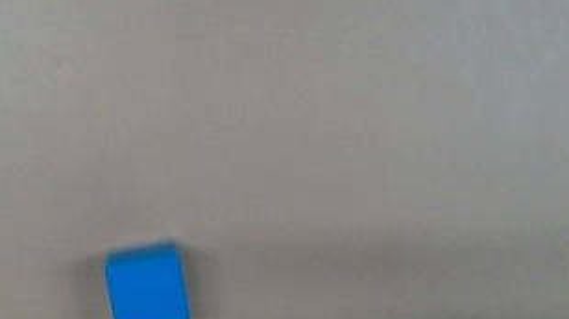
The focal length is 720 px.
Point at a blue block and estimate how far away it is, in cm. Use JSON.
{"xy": [145, 275], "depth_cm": 47.4}
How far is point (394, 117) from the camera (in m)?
0.516
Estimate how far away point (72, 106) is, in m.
0.503
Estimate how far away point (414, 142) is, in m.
0.519
